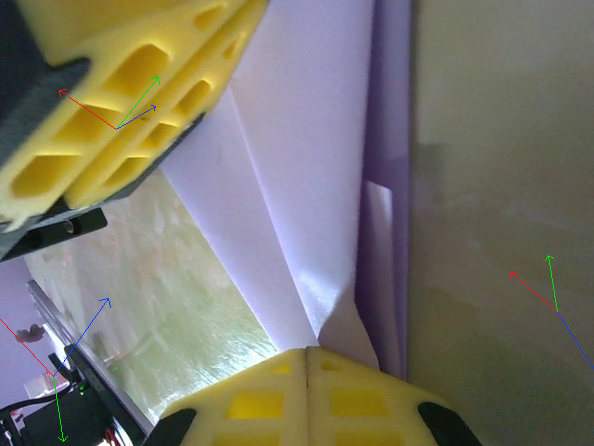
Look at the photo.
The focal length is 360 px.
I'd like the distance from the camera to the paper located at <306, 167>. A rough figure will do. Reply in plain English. From the viewpoint of this photo, the paper located at <306, 167> is 3 inches away.
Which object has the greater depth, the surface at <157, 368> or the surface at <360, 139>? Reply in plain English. Of the surface at <157, 368> and the surface at <360, 139>, the more remote from the camera is the surface at <157, 368>.
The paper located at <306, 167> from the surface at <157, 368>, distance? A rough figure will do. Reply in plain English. The distance of the paper located at <306, 167> from the surface at <157, 368> is about 7 inches.
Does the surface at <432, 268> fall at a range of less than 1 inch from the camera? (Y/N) N
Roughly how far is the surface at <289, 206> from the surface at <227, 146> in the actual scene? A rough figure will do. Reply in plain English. The Euclidean distance from the surface at <289, 206> to the surface at <227, 146> measures 1 inch.
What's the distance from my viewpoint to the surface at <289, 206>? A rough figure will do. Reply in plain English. Seen from the camera, the surface at <289, 206> lies at a depth of 3 inches.
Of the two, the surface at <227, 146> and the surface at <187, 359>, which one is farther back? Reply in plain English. Checking the surface at <227, 146> against the surface at <187, 359>, the farther from the camera turns out to be the surface at <187, 359>.
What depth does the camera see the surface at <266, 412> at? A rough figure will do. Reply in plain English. By my estimate, the surface at <266, 412> is 3 inches from the camera.
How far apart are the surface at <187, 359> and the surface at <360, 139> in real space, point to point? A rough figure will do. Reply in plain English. Measured in 3D, the distance from the surface at <187, 359> to the surface at <360, 139> is 6 inches.
